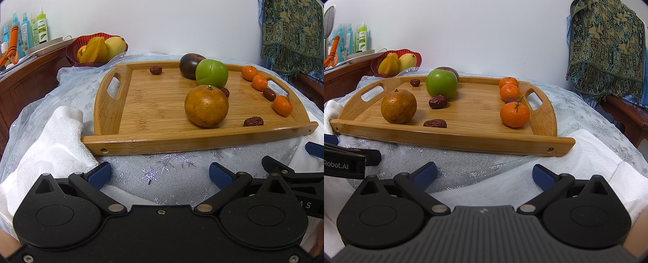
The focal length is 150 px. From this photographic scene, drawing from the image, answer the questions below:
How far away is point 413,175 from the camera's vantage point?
0.307 feet

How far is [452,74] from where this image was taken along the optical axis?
0.810ft

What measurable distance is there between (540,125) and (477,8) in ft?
2.211

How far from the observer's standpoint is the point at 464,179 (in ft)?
0.462

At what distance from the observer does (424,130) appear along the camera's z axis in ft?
0.506

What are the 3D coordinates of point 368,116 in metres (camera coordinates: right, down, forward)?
(-0.198, -0.020, 0.202)

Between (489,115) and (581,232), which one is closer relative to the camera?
(581,232)

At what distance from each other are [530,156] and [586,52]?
629 mm

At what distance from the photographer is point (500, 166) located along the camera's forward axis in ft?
0.511

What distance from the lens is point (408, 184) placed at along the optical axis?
0.075 metres

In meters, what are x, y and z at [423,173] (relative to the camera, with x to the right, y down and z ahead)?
(-0.047, 0.034, 0.105)

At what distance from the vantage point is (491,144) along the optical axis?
0.518ft

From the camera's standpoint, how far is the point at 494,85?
0.364m

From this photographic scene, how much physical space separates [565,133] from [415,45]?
0.781 m

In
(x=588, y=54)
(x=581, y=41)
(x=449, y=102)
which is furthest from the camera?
(x=581, y=41)

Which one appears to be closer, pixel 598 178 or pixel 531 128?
pixel 598 178

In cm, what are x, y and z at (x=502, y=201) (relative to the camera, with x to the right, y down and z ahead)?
(1.6, 6.4, 12.2)

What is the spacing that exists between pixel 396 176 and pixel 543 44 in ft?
2.555

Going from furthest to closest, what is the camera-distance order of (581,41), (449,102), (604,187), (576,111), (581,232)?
(581,41)
(576,111)
(449,102)
(604,187)
(581,232)

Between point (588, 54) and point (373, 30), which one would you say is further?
point (373, 30)

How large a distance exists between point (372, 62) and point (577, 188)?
703mm

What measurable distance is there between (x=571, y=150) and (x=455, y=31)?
2.317 ft

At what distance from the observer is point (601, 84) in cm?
54.0
